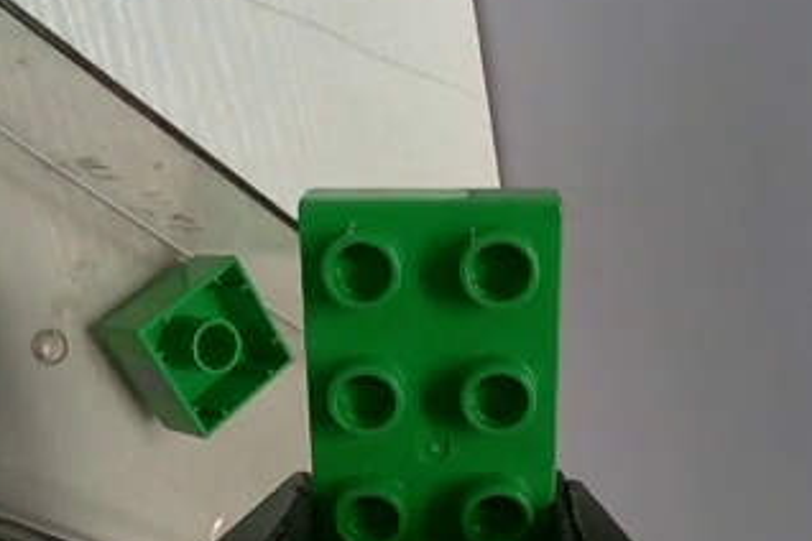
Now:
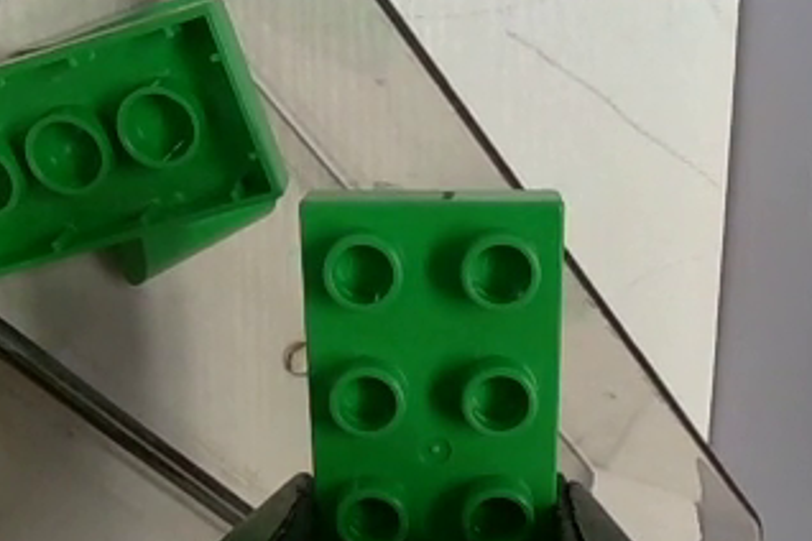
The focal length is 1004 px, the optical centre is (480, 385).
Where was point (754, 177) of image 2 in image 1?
[510, 82]
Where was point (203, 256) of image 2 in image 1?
out of view
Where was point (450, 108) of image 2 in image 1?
[88, 77]
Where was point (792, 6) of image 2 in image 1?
out of view
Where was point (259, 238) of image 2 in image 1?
out of view
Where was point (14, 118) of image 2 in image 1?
out of view
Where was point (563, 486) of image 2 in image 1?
on the gripper
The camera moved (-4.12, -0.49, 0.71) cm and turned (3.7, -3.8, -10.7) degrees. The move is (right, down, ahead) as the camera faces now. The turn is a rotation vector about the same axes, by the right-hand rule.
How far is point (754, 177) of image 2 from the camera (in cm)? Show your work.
Same point in image 1: (510, 82)
Lens distortion: small
Corrected for the turn = (510, 82) rotated by (-3.7, 3.8, 10.7) degrees = (625, 166)
Disparity in x = 625 - 754 = -129 px
Pixels from centre = 625 - 480 = 145 px
Depth = (focal length * move right - pixels from centre * move ahead) / disparity = (1004 * (-4.12) - 145 * 0.71) / (-129) = (-4136.48 - 102.95) / (-129) = -4239.43 / (-129) = 32.9 cm
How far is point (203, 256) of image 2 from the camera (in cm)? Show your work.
Same point in image 1: out of view, so can't triangulate
Depth by eye ≈ 21.1 cm
